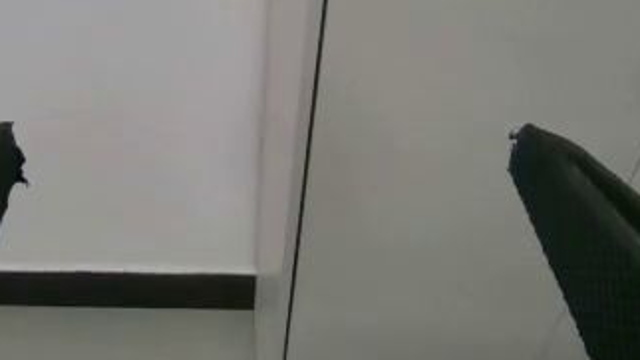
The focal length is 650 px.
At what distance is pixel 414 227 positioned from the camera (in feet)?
1.43

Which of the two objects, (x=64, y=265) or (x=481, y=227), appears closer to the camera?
(x=481, y=227)

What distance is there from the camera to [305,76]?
345 millimetres

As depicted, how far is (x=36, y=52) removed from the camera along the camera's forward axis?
0.55 meters

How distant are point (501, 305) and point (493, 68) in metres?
0.21

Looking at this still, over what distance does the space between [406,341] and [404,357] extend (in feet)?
0.07

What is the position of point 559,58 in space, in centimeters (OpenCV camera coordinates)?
(12.5, -6.5, 36.8)

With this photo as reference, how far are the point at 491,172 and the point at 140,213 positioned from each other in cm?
40.3

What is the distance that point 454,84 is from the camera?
0.37 meters

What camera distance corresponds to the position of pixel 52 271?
0.70 meters

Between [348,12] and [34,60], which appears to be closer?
[348,12]

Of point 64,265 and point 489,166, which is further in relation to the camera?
point 64,265

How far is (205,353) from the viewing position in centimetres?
72.3

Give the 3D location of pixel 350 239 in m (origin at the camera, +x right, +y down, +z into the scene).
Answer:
(0.018, 0.039, 0.432)

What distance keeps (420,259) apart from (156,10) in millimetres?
303

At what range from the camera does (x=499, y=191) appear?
0.42 metres

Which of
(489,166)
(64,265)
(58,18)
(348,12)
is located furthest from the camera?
(64,265)

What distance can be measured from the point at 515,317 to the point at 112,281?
0.44 m

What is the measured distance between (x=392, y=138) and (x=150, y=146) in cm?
32.3

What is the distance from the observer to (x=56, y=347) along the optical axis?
697mm

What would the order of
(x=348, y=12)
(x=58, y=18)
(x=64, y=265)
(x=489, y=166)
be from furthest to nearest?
1. (x=64, y=265)
2. (x=58, y=18)
3. (x=489, y=166)
4. (x=348, y=12)

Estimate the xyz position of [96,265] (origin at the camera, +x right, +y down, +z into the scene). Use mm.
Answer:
(-258, 99, 715)

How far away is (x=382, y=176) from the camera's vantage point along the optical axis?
401 mm
